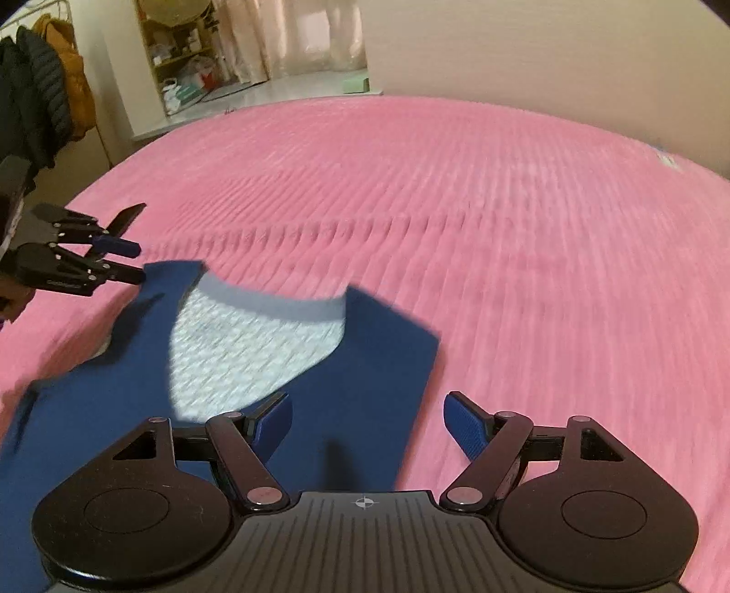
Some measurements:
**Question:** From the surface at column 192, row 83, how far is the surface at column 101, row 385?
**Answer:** Somewhere around 84.5 in.

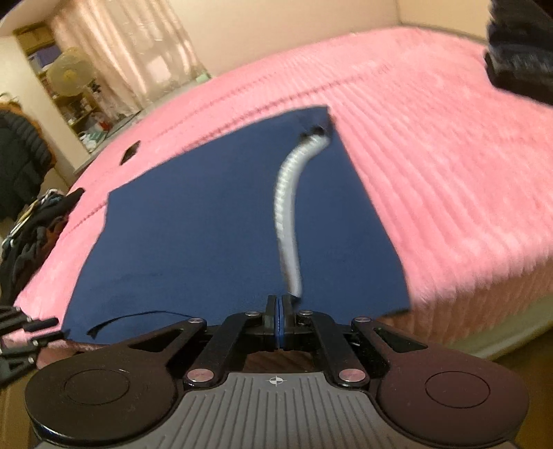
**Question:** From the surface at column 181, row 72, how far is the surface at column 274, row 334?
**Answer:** Somewhere around 94.9 in.

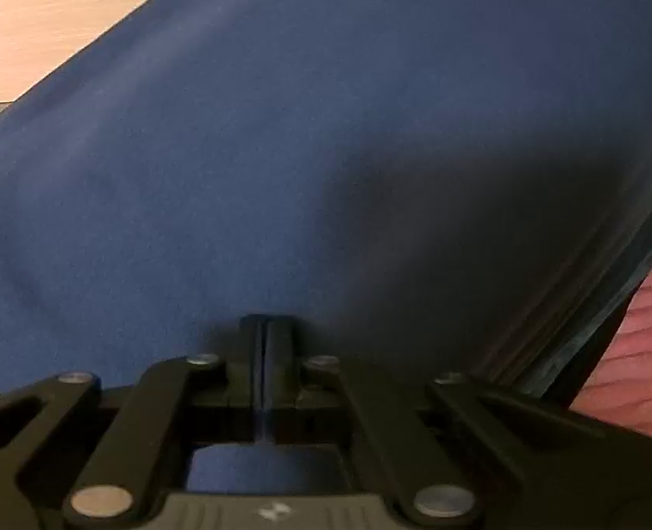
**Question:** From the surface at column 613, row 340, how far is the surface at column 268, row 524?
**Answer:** Somewhere around 13.4 in.

